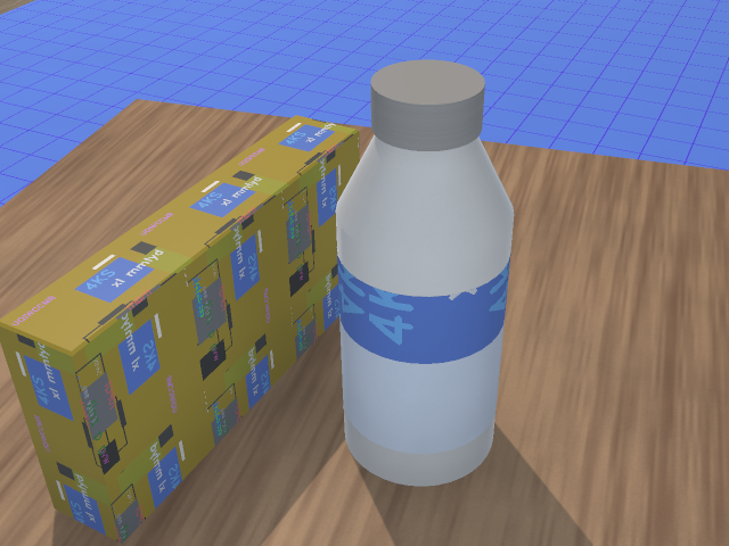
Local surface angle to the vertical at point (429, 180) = 26°
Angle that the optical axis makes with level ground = 35°
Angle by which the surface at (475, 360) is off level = 90°
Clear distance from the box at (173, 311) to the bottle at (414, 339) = 31 millimeters
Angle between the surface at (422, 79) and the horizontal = 0°
